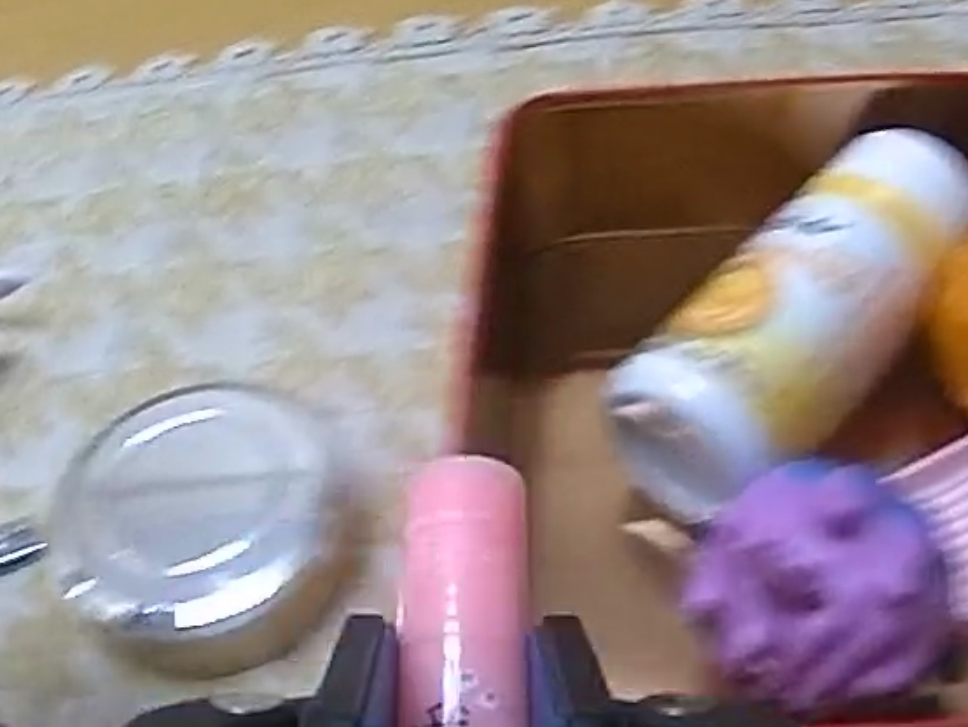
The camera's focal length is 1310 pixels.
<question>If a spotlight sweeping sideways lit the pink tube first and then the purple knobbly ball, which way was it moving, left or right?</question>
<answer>right</answer>
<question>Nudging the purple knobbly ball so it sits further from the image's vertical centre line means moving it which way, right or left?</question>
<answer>right</answer>
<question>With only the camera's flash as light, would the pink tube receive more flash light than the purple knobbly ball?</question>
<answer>yes</answer>
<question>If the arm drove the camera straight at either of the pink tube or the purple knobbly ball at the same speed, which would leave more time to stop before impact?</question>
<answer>the purple knobbly ball</answer>
